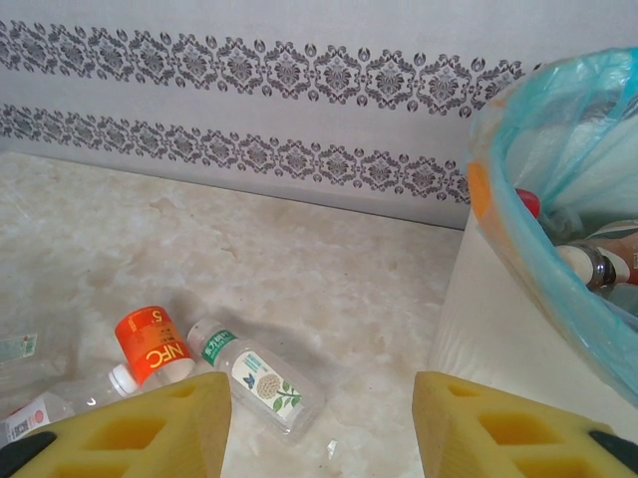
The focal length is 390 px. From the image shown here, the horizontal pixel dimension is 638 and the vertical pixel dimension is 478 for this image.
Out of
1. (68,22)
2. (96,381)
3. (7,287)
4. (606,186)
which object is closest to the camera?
(606,186)

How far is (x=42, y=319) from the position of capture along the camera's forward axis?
1.639 ft

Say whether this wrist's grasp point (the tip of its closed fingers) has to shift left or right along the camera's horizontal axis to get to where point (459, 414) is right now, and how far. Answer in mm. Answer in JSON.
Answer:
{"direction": "right", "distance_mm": 24}

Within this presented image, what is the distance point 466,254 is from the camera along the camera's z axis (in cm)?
25.9

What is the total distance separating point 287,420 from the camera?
36.1cm

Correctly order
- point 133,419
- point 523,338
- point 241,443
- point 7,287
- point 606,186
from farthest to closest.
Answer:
point 7,287 > point 241,443 > point 606,186 > point 523,338 > point 133,419

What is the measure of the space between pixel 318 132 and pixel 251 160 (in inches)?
4.83

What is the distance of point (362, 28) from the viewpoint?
1.312 feet

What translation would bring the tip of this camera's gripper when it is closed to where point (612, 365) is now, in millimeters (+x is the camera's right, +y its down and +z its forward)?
(113, 12, 57)

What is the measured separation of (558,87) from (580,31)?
154mm

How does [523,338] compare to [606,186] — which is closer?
[523,338]

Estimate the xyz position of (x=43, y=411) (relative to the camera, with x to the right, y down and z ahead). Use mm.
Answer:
(-262, 160, 368)

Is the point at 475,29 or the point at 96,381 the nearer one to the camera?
the point at 475,29

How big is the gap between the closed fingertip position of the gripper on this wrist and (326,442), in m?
0.347

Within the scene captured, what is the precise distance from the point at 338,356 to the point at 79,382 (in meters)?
0.300

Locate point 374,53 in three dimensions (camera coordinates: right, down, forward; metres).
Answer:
(0.059, -0.203, 0.417)

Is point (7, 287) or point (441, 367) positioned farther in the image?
point (7, 287)

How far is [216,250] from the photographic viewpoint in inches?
21.88

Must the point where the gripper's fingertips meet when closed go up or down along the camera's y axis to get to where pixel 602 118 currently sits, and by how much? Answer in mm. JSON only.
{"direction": "up", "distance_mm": 130}

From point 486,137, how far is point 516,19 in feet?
0.756

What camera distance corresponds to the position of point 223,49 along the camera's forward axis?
1.500 feet

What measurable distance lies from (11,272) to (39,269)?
0.039 meters

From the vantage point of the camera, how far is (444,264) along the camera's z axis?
0.525 meters

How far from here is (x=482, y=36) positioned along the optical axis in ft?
1.238

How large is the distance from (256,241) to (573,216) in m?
0.384

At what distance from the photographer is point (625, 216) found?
0.343 metres

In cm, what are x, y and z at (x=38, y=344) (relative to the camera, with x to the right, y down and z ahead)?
(-30.2, 10.9, 41.7)
